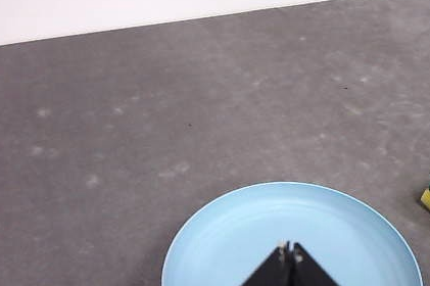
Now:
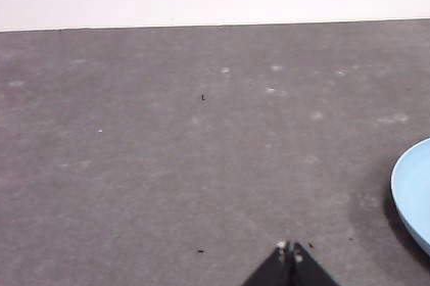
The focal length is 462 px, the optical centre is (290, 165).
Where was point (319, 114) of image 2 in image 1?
[94, 179]
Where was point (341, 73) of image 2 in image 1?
[119, 110]
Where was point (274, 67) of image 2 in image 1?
[40, 113]
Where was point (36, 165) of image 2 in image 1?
out of view
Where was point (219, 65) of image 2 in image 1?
out of view
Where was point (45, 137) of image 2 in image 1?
out of view
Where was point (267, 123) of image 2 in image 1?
[34, 203]
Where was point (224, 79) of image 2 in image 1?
out of view
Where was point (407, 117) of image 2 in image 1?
[187, 166]
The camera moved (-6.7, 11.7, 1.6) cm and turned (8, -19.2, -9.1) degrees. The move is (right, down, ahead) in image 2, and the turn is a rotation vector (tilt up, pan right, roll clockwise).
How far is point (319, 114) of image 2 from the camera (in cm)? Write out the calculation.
In image 1: (94, 179)
Lens distortion: small
With the camera's turn undone = (94, 179) rotated by (-8, 19.2, 9.1) degrees = (253, 223)
Parallax in y = 223 - 114 = 109 px
Pixels from centre = 223 - 165 = 58 px
Depth = (focal length * move down - pixels from centre * move ahead) / parallax = (462 * 11.7 - 58 * 1.6) / 109 = (5405.4 - 92.8) / 109 = 5312.6 / 109 = 48.7 cm
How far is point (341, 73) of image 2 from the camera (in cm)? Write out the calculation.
In image 1: (119, 110)
Lens distortion: small
With the camera's turn undone = (119, 110) rotated by (-8, 19.2, 9.1) degrees = (286, 164)
Parallax in y = 164 - 73 = 91 px
Pixels from centre = 164 - 165 = -1 px
Depth = (focal length * move down - pixels from centre * move ahead) / parallax = (462 * 11.7 - (-1) * 1.6) / 91 = (5405.4 - (-1.6)) / 91 = 5407 / 91 = 59.4 cm
